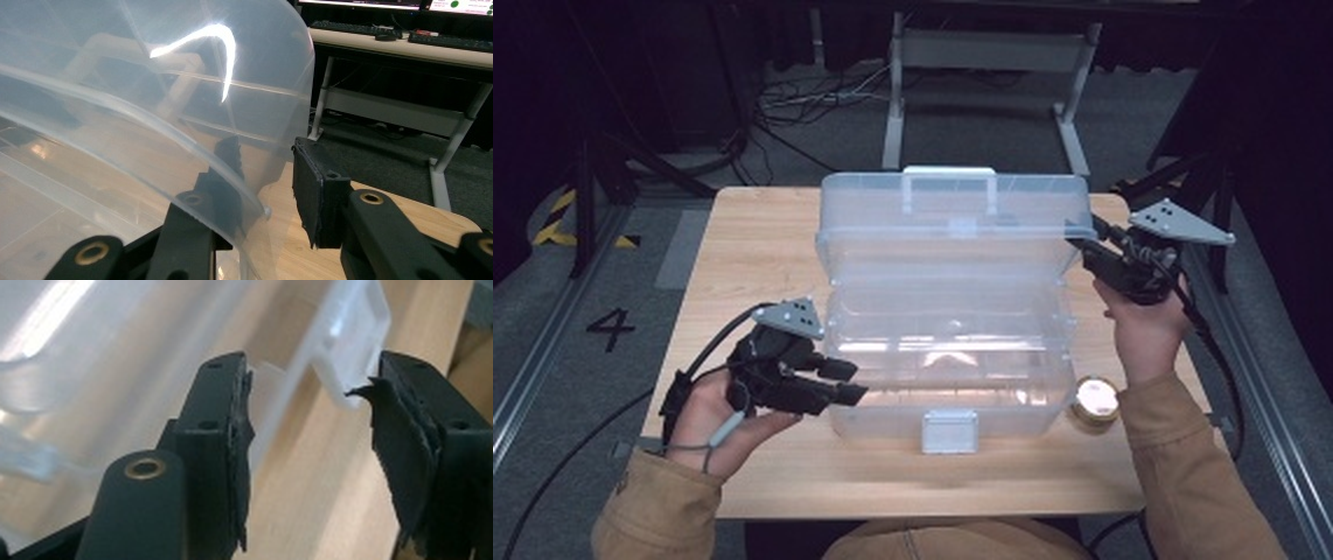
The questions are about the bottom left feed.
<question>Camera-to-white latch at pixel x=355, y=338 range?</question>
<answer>It's 22.6 centimetres away.</answer>
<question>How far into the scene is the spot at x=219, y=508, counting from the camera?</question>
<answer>Maybe 8.3 centimetres.</answer>
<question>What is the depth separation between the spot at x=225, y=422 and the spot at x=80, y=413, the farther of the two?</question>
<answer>Just about 19.3 centimetres.</answer>
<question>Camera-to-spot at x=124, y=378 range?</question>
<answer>28.7 centimetres from the camera.</answer>
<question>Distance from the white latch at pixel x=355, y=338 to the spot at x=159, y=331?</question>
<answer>13.3 centimetres</answer>
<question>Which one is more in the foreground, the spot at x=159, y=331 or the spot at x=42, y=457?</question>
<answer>The spot at x=42, y=457.</answer>
